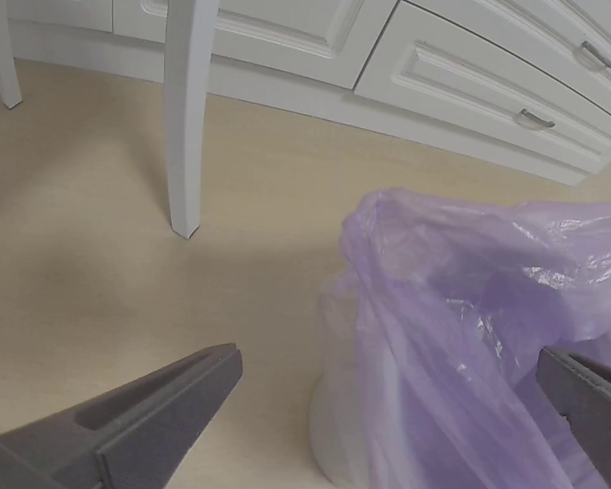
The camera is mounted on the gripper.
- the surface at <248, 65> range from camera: 19 inches.
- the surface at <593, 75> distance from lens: 17 inches.
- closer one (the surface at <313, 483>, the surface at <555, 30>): The surface at <313, 483>.
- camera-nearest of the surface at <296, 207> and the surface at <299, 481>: The surface at <299, 481>.
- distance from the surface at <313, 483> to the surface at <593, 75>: 32 inches.
